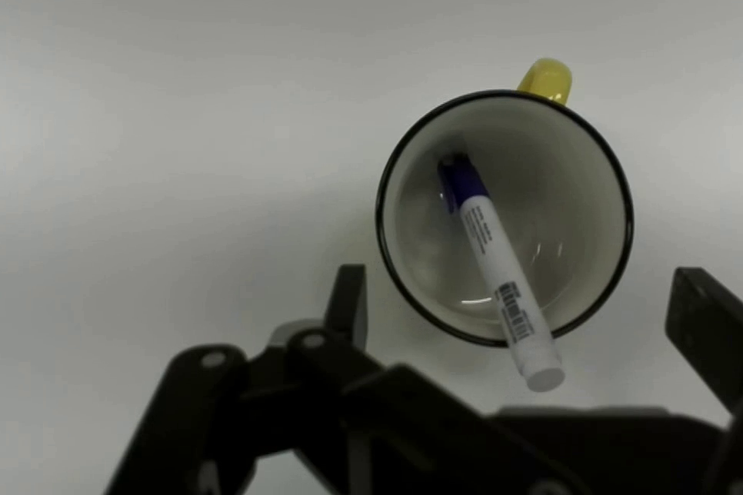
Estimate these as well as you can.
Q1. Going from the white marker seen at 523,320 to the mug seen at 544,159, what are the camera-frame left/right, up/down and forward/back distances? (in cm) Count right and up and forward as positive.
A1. +1.9, +6.0, +5.3

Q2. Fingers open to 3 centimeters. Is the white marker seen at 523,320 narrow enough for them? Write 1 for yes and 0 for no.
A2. 1

